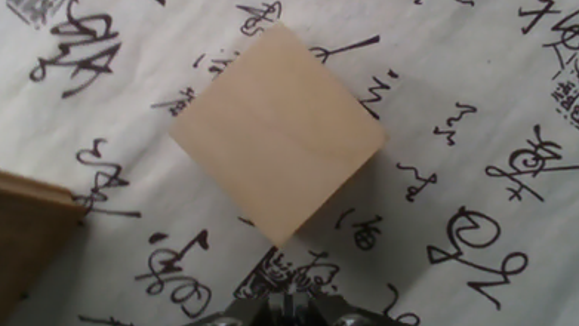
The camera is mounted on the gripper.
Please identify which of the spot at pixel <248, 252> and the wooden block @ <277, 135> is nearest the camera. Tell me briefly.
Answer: That would be the wooden block @ <277, 135>.
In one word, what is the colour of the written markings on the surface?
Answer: Black
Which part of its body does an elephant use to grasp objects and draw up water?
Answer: Its trunk
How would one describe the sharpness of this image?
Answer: Somewhat soft and grainy
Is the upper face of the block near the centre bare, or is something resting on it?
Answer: The upper face of the block is bare.
